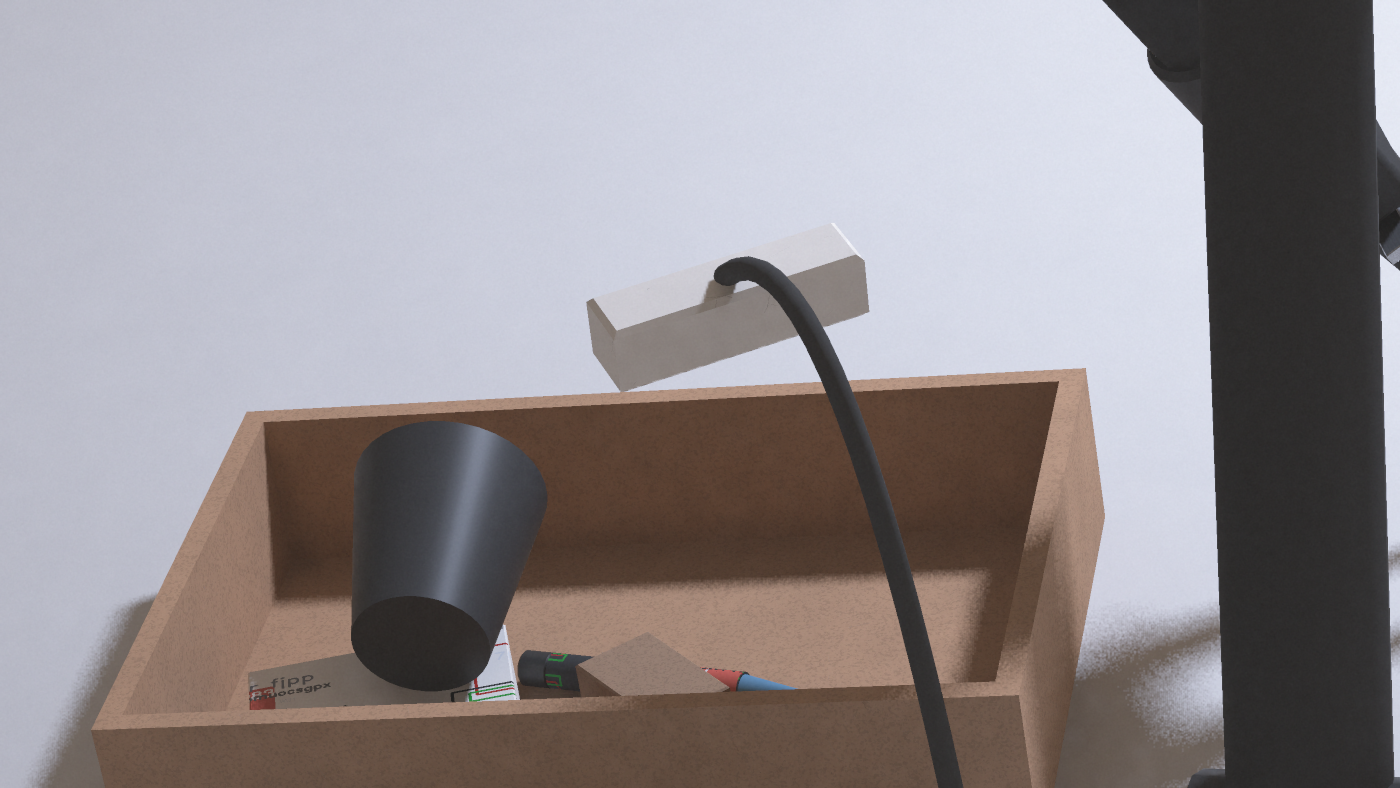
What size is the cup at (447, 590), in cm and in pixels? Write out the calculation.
Real span ~ 11.2 cm
Edges: (445, 689), (452, 422)
Span in the image = sqrt((452 - 445)**2 + (689 - 422)**2) = 267 px
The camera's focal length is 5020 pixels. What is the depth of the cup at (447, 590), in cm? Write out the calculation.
Distance from the camera = focal length * real span / span in the image = 5020 * 11.2 / 267 = 210.6 cm
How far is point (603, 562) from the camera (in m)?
2.23
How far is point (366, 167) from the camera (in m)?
2.64
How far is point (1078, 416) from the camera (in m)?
2.15
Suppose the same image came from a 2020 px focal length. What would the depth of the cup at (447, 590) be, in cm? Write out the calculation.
Distance from the camera = focal length * real span / span in the image = 2020 * 11.2 / 267 = 84.7 cm
